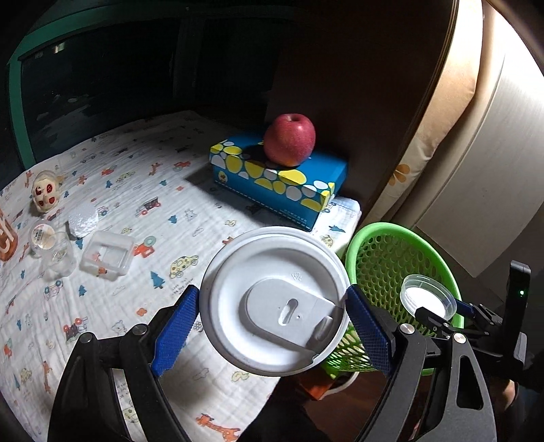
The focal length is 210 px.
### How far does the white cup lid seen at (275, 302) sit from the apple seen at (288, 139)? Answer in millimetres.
249 millimetres.

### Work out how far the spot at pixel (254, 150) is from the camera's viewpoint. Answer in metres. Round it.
0.35 metres.

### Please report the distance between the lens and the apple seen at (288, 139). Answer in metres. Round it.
0.29 metres.

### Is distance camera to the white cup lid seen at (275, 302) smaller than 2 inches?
Nope.

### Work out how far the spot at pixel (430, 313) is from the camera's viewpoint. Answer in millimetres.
171 millimetres.

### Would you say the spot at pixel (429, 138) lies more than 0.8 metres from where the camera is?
Nope.

